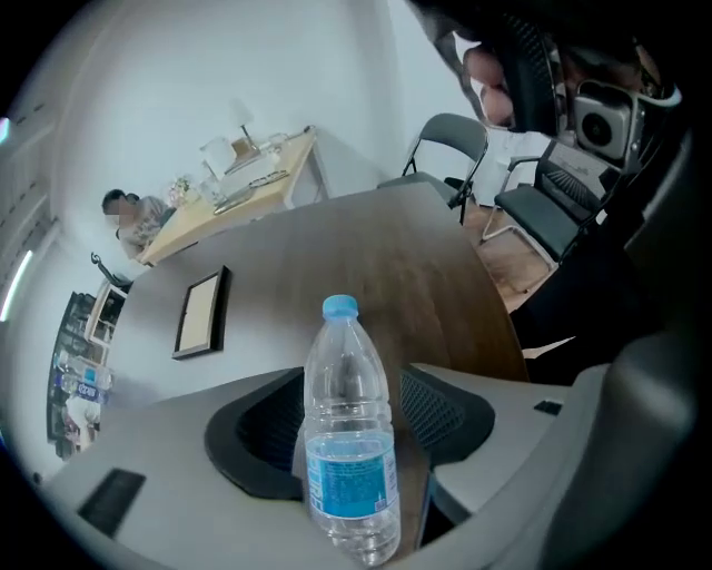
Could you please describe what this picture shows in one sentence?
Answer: A wide-angle view from a gripper shows a clear plastic bottle held in front of a dark wooden table, with a framed item on the table and chairs, a light wooden desk and a person in the background.
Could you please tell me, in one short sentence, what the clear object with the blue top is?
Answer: It is a plastic bottle.
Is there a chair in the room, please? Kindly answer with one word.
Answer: Yes
Compare the depth of the surface at <221, 330> and the surface at <277, 226>. Which is farther?
Answer: The surface at <277, 226>
need distance the surface at <219, 192> to the surface at <221, 330>
No need to be exact.
Answer: 50 centimeters
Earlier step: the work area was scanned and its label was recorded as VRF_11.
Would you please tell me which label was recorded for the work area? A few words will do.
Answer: The label was VRF_11.
Tell me the distance from the camera to the surface at <362, 294>. No need to be exact.
Answer: 20 centimeters
Please determine whether the table at <367, 256> is closer to the camera than the surface at <219, 192>. True or false?
Answer: True
